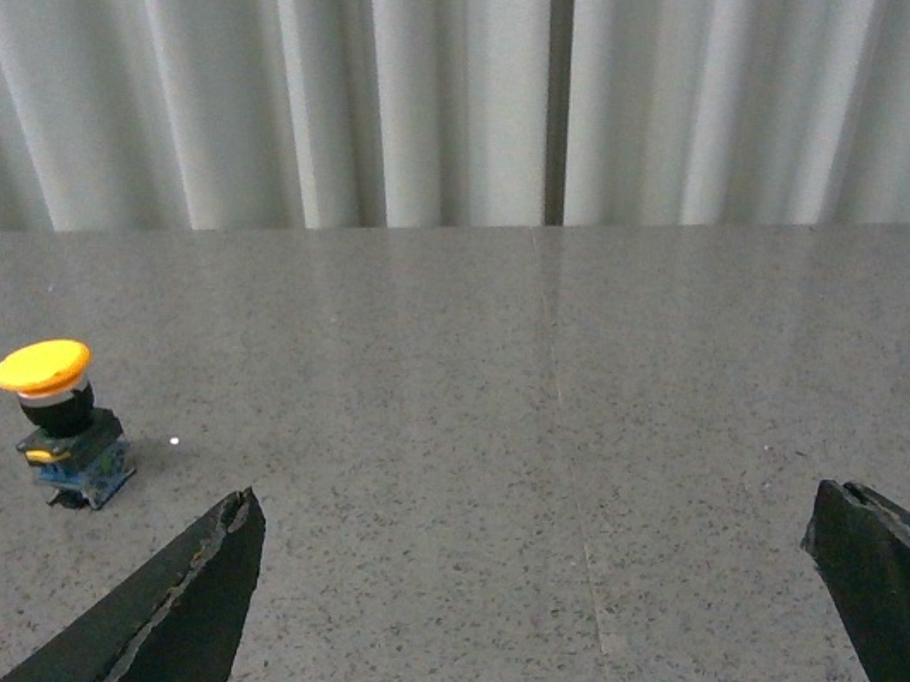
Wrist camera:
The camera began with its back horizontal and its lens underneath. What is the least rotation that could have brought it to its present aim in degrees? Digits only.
61

